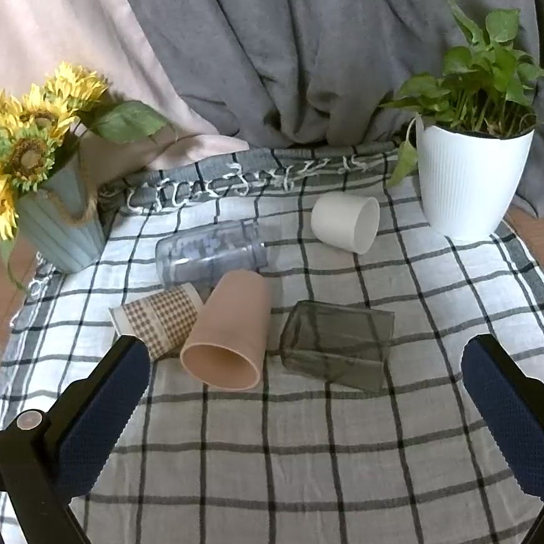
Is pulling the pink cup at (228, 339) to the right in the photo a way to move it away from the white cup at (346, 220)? no
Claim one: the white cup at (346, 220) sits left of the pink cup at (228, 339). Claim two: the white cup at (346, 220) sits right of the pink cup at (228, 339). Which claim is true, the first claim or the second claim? the second claim
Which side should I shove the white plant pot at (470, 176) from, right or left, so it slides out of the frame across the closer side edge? left
